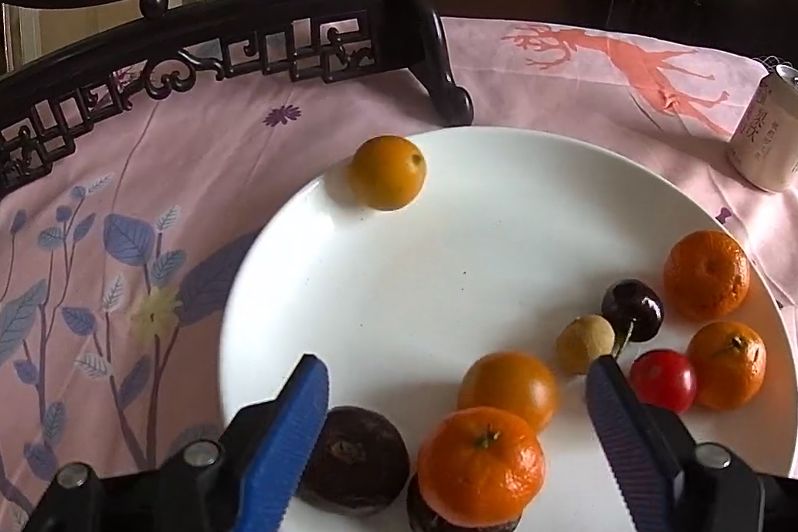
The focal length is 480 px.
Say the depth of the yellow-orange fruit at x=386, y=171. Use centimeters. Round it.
22
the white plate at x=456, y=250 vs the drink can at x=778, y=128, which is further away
drink can
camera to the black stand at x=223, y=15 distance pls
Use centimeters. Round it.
25
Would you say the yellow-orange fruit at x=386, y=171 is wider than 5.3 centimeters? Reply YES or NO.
NO
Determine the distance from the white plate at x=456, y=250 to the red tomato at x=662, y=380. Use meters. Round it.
0.12
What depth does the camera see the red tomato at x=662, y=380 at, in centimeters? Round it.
17
